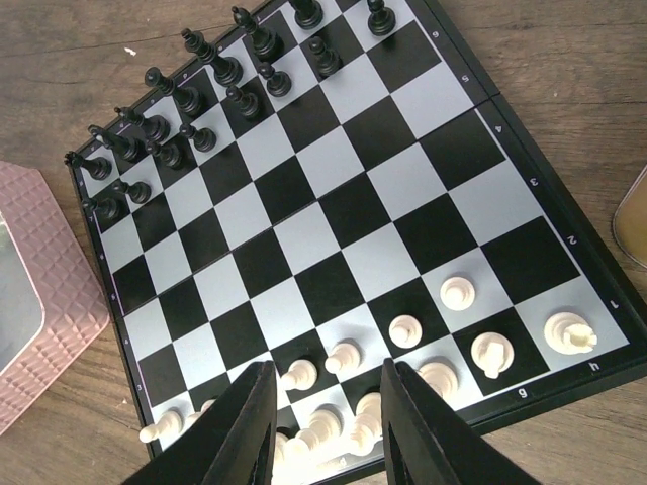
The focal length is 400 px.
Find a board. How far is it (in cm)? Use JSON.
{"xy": [385, 181], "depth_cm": 21.2}
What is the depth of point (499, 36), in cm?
21.6
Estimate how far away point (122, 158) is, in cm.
27.9
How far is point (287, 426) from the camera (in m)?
0.21
